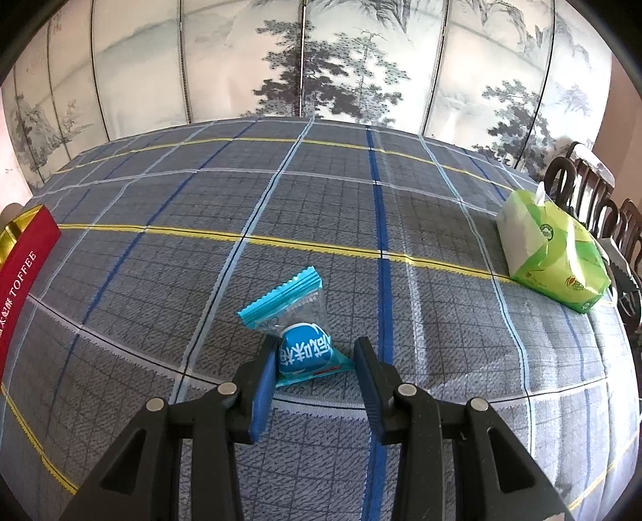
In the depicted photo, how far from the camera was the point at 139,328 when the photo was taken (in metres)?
0.125

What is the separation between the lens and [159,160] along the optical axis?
0.283 meters

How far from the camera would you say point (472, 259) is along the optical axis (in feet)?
0.590

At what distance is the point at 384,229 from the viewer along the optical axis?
7.65 inches

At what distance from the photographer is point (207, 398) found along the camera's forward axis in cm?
6.9

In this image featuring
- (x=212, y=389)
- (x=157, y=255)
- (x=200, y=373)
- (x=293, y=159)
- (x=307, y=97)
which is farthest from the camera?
(x=307, y=97)

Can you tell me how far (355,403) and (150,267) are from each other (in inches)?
6.57

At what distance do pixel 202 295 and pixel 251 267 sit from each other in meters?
0.038

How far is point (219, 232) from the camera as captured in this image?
0.599 ft

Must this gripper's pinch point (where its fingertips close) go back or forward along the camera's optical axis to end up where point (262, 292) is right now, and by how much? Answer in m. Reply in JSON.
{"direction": "forward", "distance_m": 0.020}

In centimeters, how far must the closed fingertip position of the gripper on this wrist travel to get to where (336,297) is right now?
3.3

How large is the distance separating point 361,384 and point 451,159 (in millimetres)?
395

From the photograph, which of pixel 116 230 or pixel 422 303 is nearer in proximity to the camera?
pixel 422 303

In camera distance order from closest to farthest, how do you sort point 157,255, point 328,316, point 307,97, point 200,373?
point 200,373 < point 328,316 < point 157,255 < point 307,97

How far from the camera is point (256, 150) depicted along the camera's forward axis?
0.950 feet

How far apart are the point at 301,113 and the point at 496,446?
3.172 ft

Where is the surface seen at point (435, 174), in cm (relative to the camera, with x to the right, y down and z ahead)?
(15.9, -13.8, 28.1)

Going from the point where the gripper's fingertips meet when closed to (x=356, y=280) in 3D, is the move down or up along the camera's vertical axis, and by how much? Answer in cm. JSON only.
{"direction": "up", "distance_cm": 3.4}

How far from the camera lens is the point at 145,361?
0.370ft

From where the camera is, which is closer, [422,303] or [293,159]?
[422,303]

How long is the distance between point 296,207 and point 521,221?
20.7 cm

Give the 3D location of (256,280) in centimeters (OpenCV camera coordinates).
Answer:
(-3.8, 0.2, 15.5)

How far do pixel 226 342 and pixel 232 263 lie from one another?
0.058 meters

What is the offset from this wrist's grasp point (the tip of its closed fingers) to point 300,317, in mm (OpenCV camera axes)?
(-8, -18, -16)

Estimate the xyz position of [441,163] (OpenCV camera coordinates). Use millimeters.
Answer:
(192, -174, 312)

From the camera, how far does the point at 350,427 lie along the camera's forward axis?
0.332 feet

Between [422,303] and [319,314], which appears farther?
[422,303]
